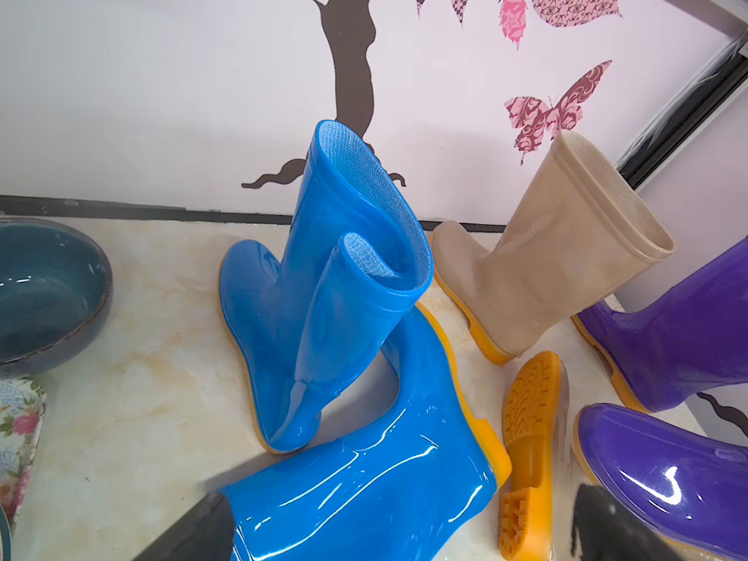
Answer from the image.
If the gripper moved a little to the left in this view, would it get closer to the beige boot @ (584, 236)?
no
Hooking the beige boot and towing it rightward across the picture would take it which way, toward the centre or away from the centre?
away from the centre
